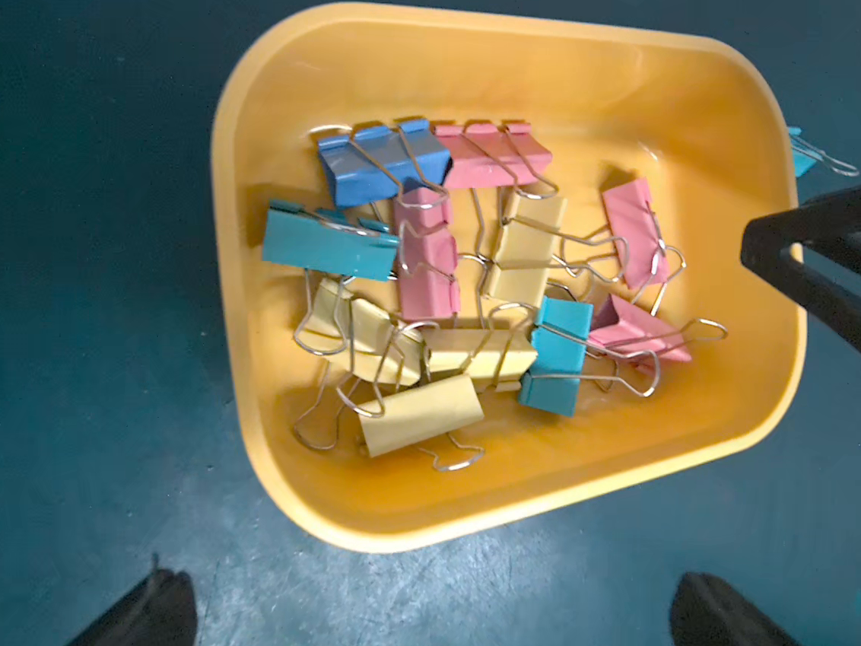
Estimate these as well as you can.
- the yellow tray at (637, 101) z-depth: 24 cm
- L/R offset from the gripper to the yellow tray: 9 cm to the right
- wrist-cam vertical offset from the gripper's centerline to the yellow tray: 6 cm up
